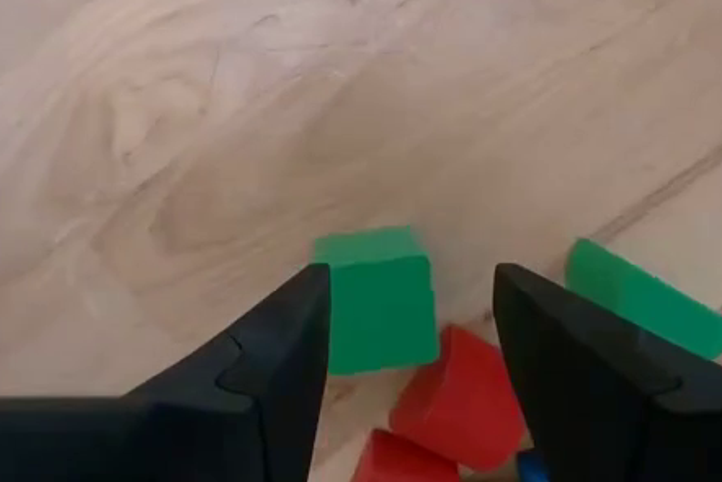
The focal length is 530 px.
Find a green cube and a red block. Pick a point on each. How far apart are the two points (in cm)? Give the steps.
Green cube: pixel (381, 314), depth ≈ 13.2 cm
Red block: pixel (458, 412), depth ≈ 15.1 cm
Gap in the image plane ≈ 3.9 cm
Depth gap = 15.1 - 13.2 = 1.9 cm
Distance = sqrt(gap in the image plane^2 + depth gap^2) = sqrt(3.9^2 + 1.9^2) = 4.3 cm
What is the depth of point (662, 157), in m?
0.163
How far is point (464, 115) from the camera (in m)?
0.155
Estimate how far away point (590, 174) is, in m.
0.162
